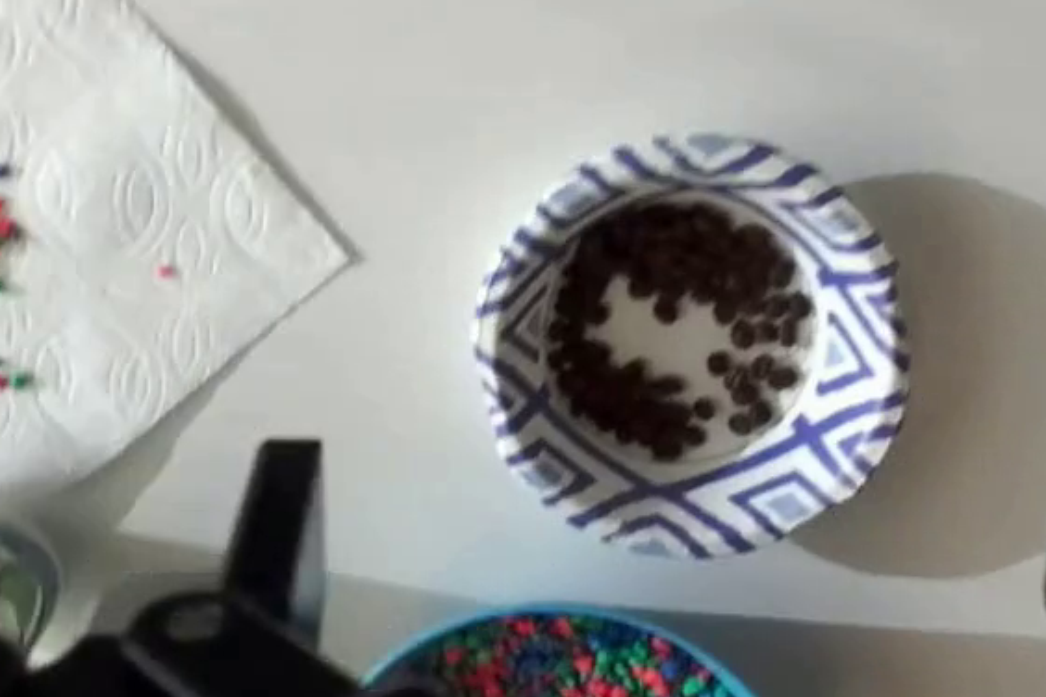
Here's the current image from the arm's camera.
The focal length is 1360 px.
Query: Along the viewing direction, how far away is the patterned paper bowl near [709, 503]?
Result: It's roughly 49 cm from the lens.
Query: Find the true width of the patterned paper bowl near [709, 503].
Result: That'd be about 14 cm.
